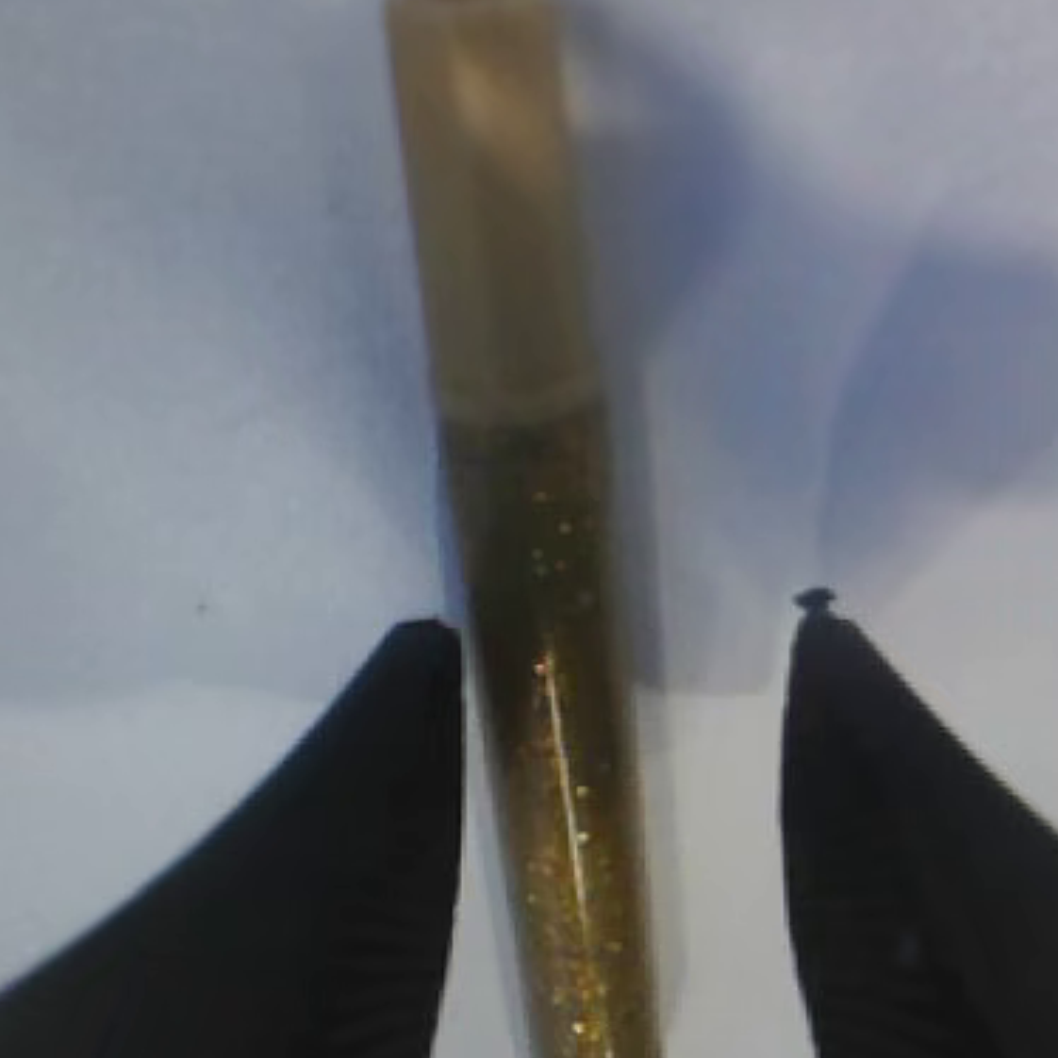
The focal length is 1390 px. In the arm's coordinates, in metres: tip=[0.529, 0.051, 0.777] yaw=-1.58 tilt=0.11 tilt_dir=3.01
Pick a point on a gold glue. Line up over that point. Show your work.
Gold glue: at (521, 575)
Going straight down, the gripper lands at: (626, 722)
Error right in the image ≈ -0.009 m
Error up in the image ≈ 0.016 m
Image right, in the arm's axes = (cos(yaw), sin(yaw)) = (cos(-1.58), sin(-1.58)) = (-0.009, -1.000)
Image up, in the arm's axes = (-sin(yaw), cos(yaw)) = (1.000, -0.009)
Move = error right × image right + error up × image up = -0.009 × (-0.009, -1.000) + 0.016 × (1.000, -0.009) = (0.016, 0.009) m
New position = tip + move = (0.529, 0.051) + (0.016, 0.009) = (0.545, 0.060) m
Length of the move = √(0.016² + 0.009²) = 0.018 m
Lined up to begin with (within 0.02 m)? 0.018 < 0.02, so yes
